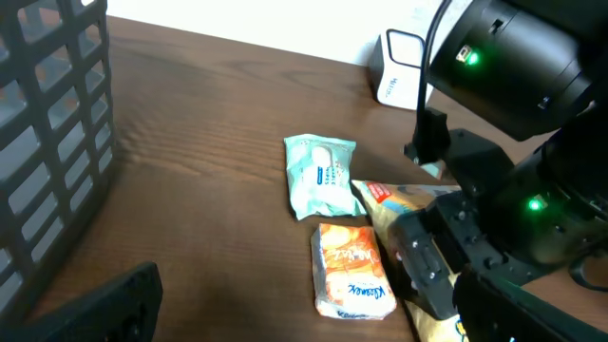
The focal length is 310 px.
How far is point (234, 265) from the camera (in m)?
0.246
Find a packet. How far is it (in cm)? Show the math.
Position in the image: (319, 155)
Endpoints: (288, 179), (349, 172)
Span in the image = √((349 - 288)² + (179 - 172)²) = 61 px
True span ≈ 6.1 cm
Depth = focal length · true span / span in the image = 310 · 6.1 / 61 = 31.0 cm
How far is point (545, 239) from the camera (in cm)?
16.3
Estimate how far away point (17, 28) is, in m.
0.119
